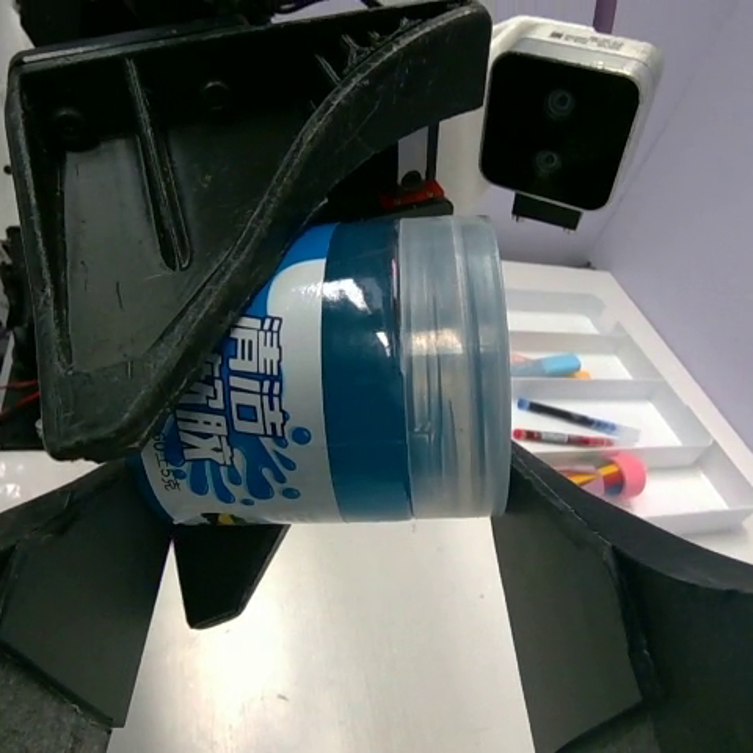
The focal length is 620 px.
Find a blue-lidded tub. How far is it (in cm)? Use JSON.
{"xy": [350, 400], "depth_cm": 10.6}
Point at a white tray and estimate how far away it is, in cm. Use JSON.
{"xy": [695, 493], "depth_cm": 63.9}
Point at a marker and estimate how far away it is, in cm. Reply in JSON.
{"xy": [570, 440], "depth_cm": 64.6}
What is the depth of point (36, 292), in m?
0.103
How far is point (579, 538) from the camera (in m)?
0.086
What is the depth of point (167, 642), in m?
0.412
